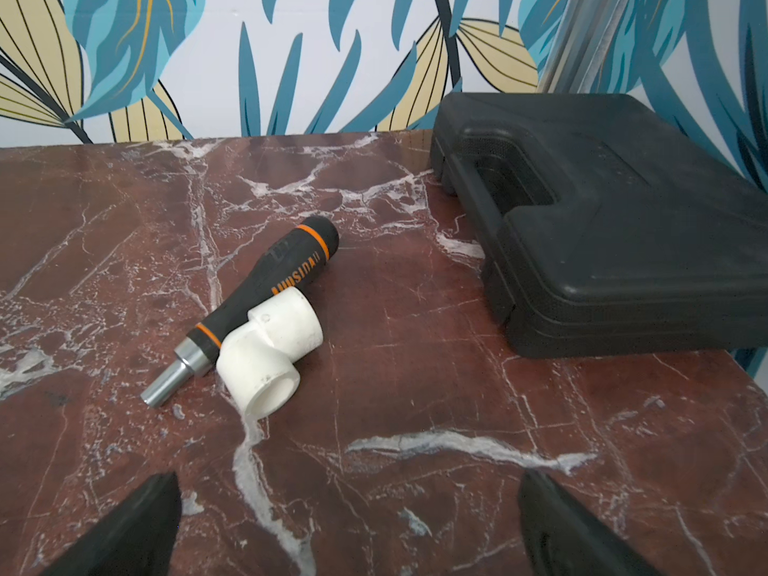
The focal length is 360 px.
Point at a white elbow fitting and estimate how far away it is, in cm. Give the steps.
Position in the image: (279, 334)
Edge pixels: (241, 326), (299, 378)
Span in the image = sqrt((299 - 241)**2 + (378 - 326)**2) = 78 px
Physical span ~ 4.1 cm
Distance = focal length * physical span / span in the image = 360 * 4.1 / 78 = 18.9 cm
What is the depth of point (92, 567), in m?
0.07
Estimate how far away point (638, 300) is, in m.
0.18
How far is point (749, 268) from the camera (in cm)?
18.9
